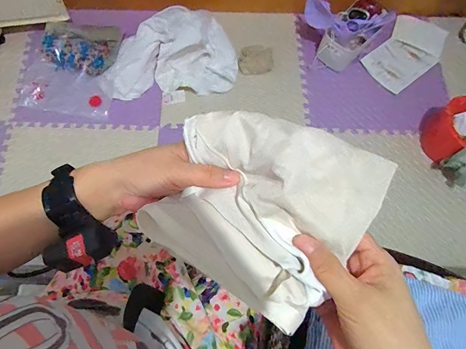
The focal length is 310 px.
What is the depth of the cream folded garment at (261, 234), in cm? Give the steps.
Opposite edges: (183, 122), (366, 232)
Actual size ≈ 17.8 cm
Apparent size = √((366 - 183)² + (232 - 122)²) = 214 px
Depth = focal length · actual size / apparent size = 310 · 17.8 / 214 = 25.8 cm
